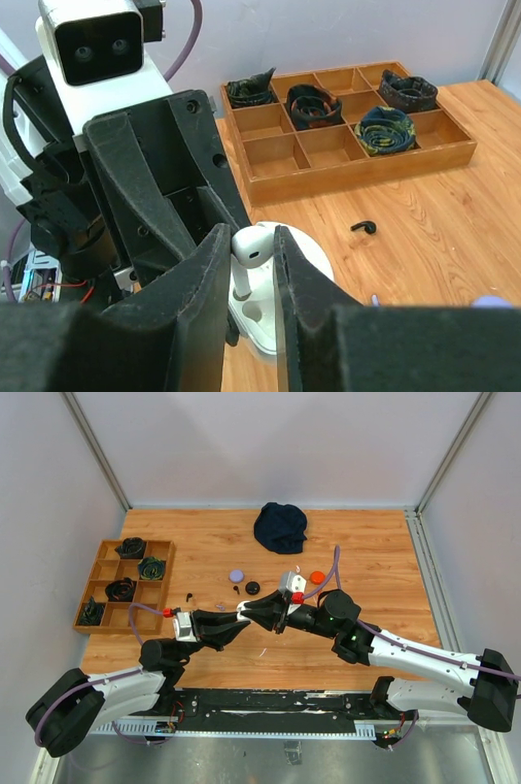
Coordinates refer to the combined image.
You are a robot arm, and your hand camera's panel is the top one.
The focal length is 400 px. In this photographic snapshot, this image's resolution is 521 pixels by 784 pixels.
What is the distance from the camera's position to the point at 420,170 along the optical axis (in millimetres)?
594

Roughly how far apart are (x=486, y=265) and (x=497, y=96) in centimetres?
42.8

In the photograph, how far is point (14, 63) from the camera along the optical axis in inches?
11.99

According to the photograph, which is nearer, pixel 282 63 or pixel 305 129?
pixel 305 129

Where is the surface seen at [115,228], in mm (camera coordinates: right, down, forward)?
(-79, 18, 222)

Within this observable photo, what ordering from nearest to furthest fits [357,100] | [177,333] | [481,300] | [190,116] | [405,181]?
1. [177,333]
2. [190,116]
3. [481,300]
4. [405,181]
5. [357,100]

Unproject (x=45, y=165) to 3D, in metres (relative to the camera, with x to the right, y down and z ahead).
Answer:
(-0.168, -0.024, 0.315)

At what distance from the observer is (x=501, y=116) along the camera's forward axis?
0.710m

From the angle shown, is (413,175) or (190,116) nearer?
(190,116)

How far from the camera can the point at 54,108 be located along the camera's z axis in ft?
0.871

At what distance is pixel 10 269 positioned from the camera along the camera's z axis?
49.3 cm

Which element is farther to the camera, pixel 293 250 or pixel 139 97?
pixel 139 97

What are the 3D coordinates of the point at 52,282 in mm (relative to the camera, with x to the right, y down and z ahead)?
(-248, 102, 483)

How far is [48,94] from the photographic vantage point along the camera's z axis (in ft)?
0.858

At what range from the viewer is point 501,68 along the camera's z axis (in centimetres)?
79.5

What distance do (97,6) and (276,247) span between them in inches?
5.61

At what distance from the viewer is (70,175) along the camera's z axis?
0.316 metres

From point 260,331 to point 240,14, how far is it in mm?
593

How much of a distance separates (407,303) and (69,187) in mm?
370

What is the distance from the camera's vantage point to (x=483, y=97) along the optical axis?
753 mm

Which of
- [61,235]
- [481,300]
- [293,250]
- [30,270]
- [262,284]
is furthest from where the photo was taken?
[30,270]

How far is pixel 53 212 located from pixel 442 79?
2.557ft

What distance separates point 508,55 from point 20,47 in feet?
2.864
